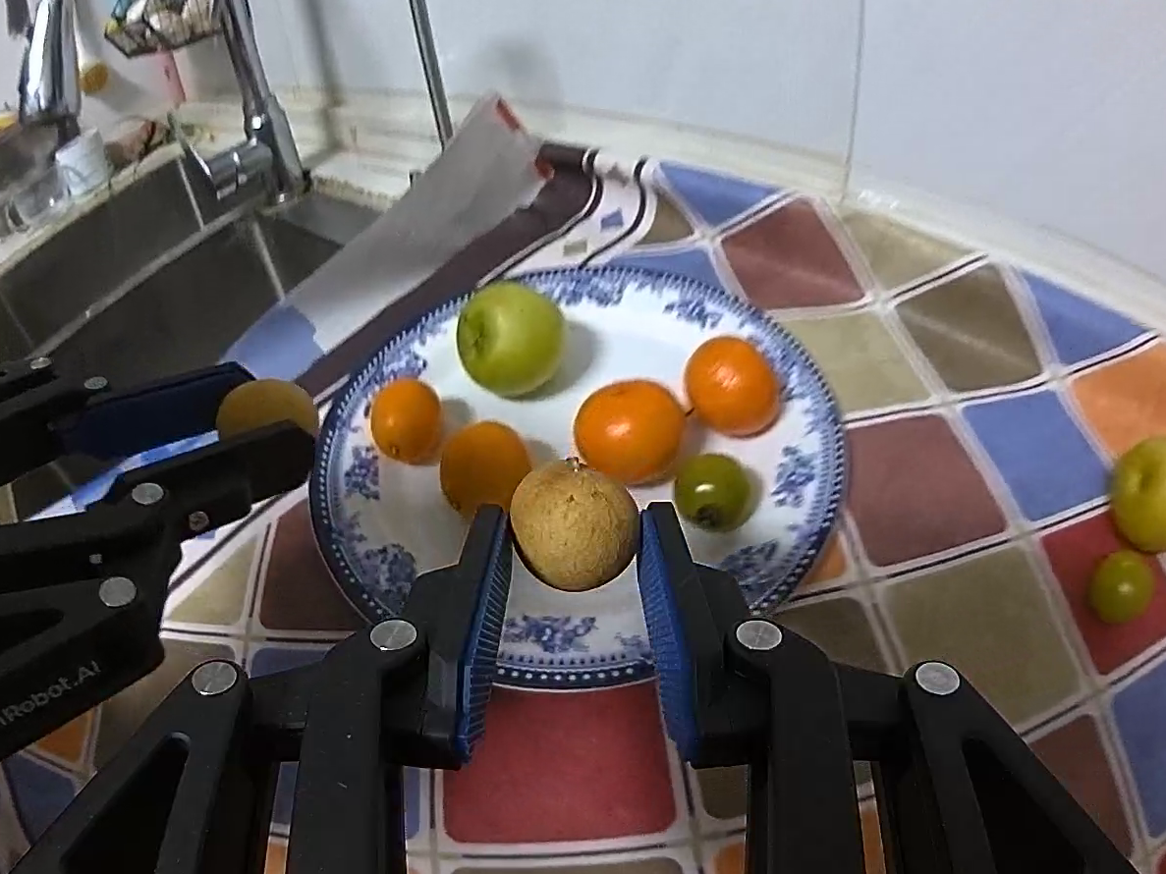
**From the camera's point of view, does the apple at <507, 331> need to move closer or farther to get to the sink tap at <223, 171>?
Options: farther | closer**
farther

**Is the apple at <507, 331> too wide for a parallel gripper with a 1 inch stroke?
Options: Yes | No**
Yes

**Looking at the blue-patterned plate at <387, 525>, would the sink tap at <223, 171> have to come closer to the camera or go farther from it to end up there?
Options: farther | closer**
closer

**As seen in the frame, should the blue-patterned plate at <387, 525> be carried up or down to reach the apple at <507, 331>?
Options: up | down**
up

